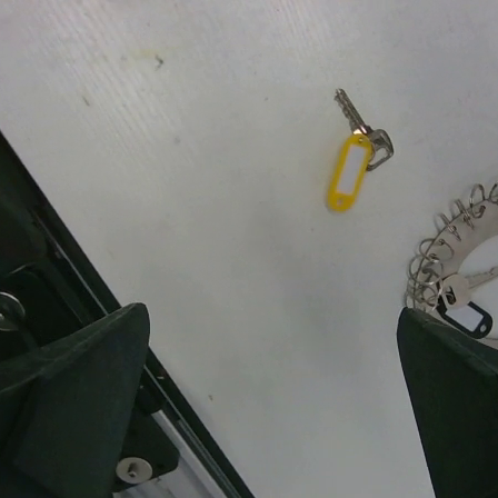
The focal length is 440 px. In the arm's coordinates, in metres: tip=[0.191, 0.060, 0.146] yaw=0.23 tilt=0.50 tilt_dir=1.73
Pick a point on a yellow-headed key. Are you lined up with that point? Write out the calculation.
Yellow-headed key: pixel (356, 153)
Where the gripper would land: (267, 207)
Offset right in the image ≈ 0.055 m
Offset up in the image ≈ 0.036 m
Image right, in the arm's axes = (cos(yaw), sin(yaw)) = (cos(0.23), sin(0.23)) = (0.974, 0.228)
Image up, in the arm's axes = (-sin(yaw), cos(yaw)) = (-0.228, 0.974)
Move = offset right × image right + offset up × image up = 0.055 × (0.974, 0.228) + 0.036 × (-0.228, 0.974) = (0.045, 0.048) m
Target = tip + move = (0.191, 0.060) + (0.045, 0.048) = (0.236, 0.108) m
Length of the move = √(0.045² + 0.048²) = 0.066 m
Lined up (within 0.02 m)? 0.066 ≥ 0.02, so no
